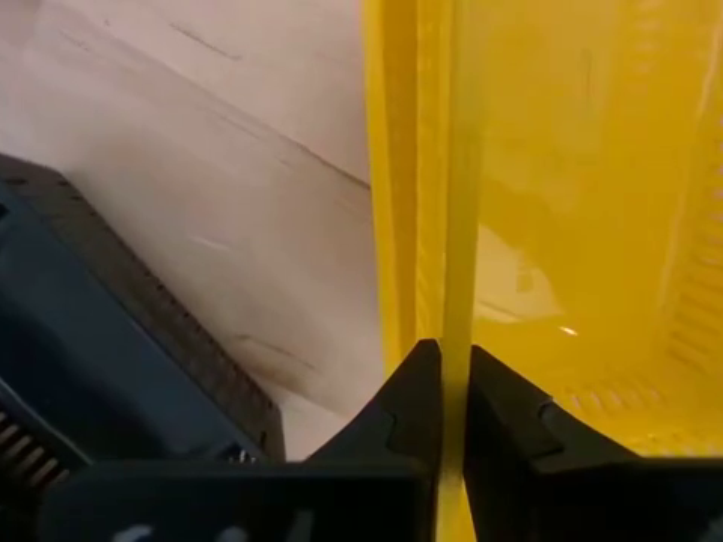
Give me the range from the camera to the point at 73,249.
15.0 cm
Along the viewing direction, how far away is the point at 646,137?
16.9 cm
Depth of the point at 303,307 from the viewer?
20.1 cm
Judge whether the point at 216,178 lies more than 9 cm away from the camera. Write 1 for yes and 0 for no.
1
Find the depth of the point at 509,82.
15.9 cm
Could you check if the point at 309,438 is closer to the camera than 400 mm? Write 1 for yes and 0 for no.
1
